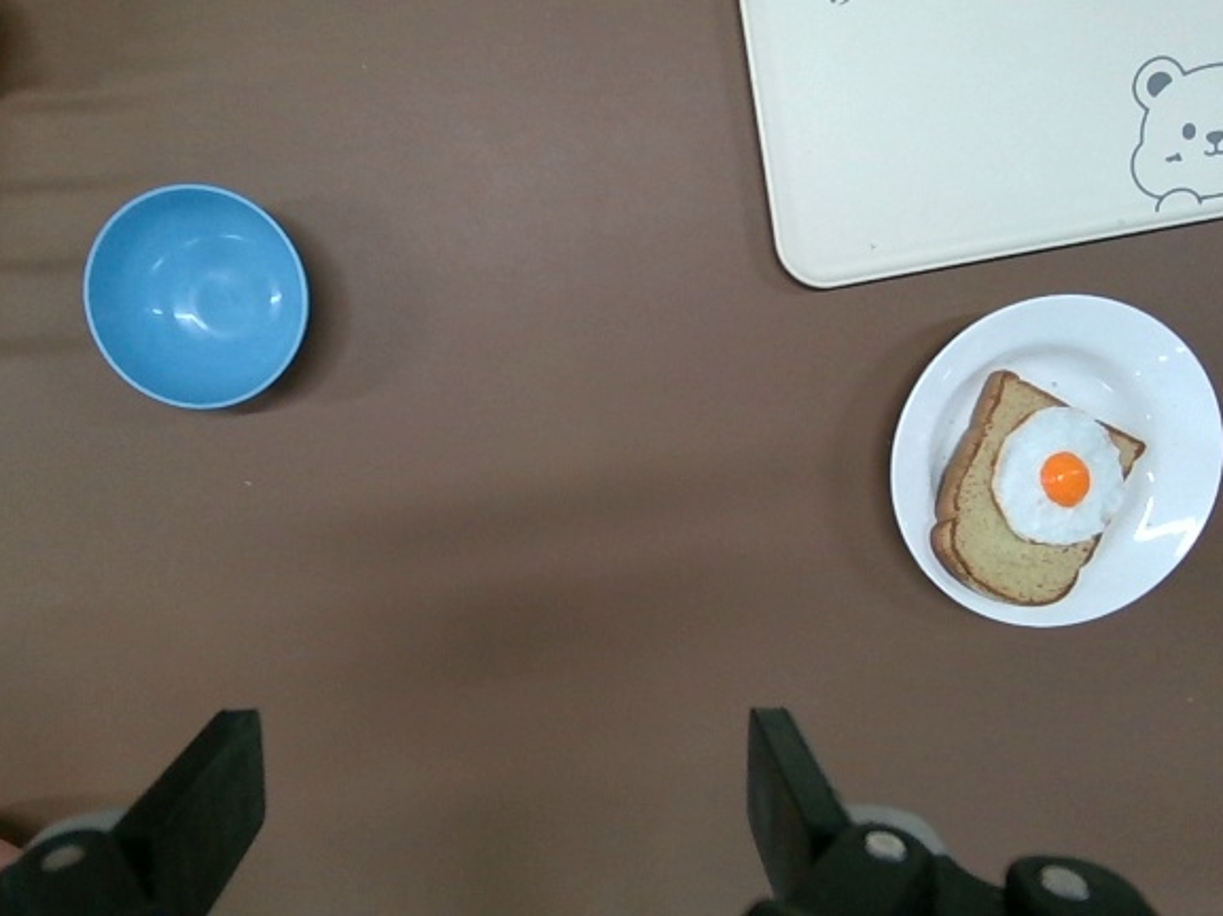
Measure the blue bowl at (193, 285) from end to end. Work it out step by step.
Physical size ≈ 13.7 cm
Opposite edges: (196, 185), (196, 408)
Size in pixels = 408 − 185 = 223 px
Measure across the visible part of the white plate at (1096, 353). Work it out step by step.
Physical size ≈ 22.1 cm
Opposite edges: (980, 613), (1132, 308)
Size in pixels = √((1132 − 980)² + (613 − 308)²) = 341 px
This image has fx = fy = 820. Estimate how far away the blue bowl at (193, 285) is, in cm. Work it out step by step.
Depth = focal length × physical size / size in pixels = 820 × 13.7 / 223 = 50.4 cm
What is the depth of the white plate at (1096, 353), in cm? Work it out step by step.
Depth = focal length × physical size / size in pixels = 820 × 22.1 / 341 = 53.1 cm
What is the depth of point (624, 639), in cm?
57.7
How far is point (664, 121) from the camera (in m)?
0.536
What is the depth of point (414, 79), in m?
0.530
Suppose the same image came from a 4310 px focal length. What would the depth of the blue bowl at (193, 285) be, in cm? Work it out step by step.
Depth = focal length × physical size / size in pixels = 4310 × 13.7 / 223 = 264.8 cm
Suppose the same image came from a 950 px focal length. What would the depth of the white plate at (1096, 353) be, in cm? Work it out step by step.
Depth = focal length × physical size / size in pixels = 950 × 22.1 / 341 = 61.6 cm
